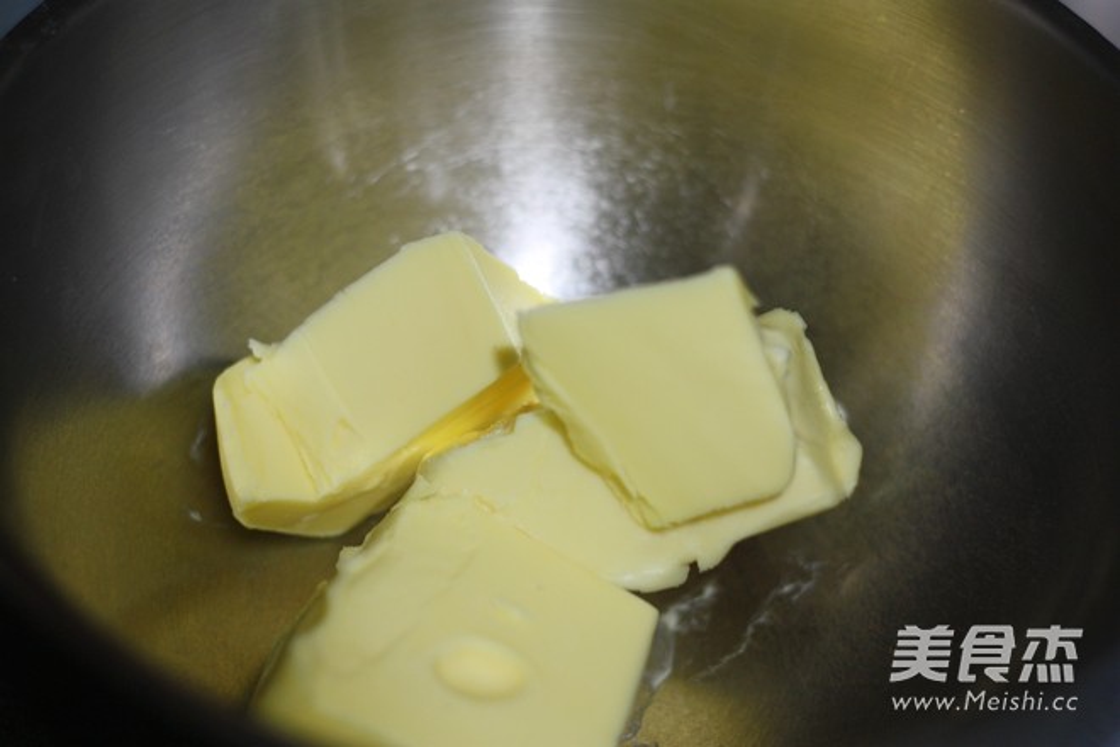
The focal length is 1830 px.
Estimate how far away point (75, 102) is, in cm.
29.3
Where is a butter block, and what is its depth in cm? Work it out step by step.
Pixel: (599, 515)
Edges: (403, 501), (857, 443)
Span in pixels = √((857 - 403)² + (501 - 443)²) = 458 px
Real span ≈ 7.5 cm
Depth = focal length · real span / span in pixels = 1830 · 7.5 / 458 = 30.0 cm
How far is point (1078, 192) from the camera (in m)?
0.31
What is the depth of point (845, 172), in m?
0.34
